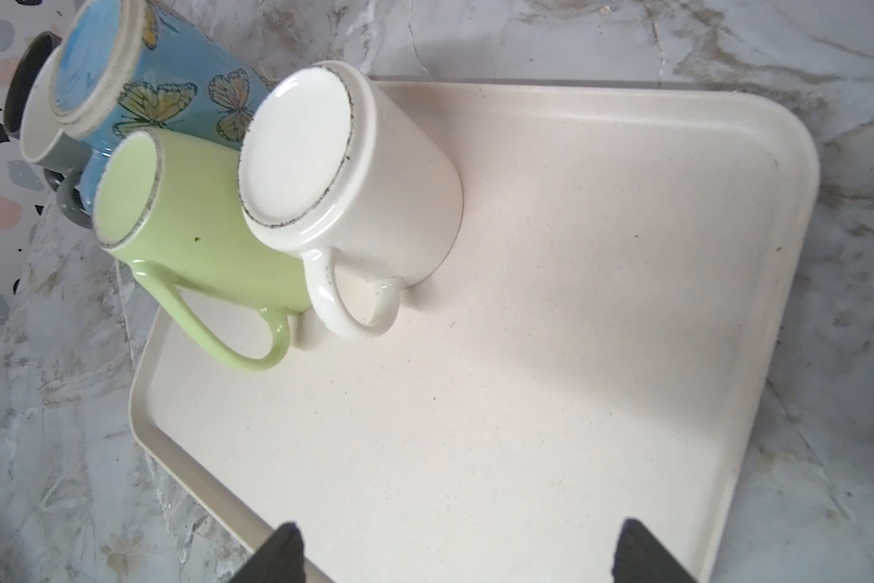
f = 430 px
**The white mug at pixel 350,192 is where the green mug at pixel 166,215 has to end up. Which way does it move, left or right?**
Right.

**Is the white mug at pixel 350,192 to the right of the blue butterfly mug at pixel 141,73 or to the left of it, in the image?**
Right.

**In image coordinates, must the white mug at pixel 350,192 move up or down to reach the blue butterfly mug at pixel 141,73?**
Up.

**In this photo, would you say the green mug at pixel 166,215 is down or up from the blue butterfly mug at pixel 141,73?**
Down.

